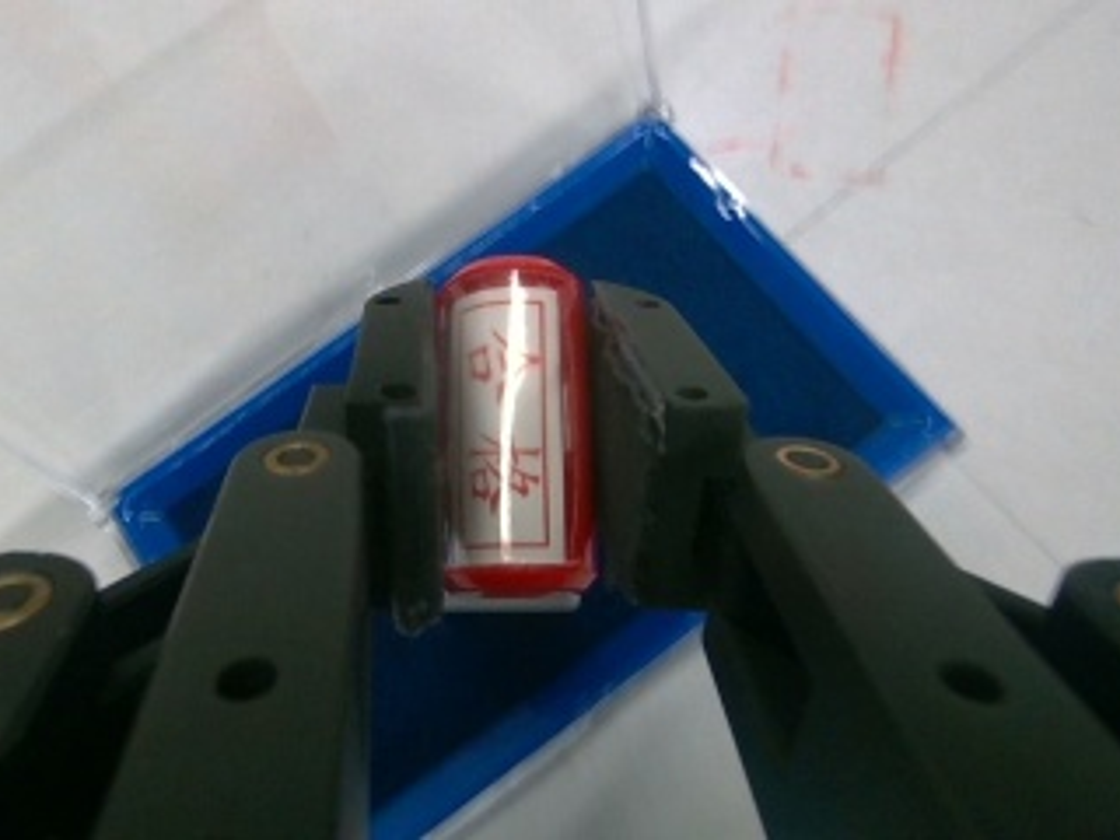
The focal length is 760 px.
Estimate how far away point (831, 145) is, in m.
0.163
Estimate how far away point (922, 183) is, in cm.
15.8
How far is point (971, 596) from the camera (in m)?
0.062
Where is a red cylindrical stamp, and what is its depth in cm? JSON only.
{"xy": [512, 302], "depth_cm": 9.7}
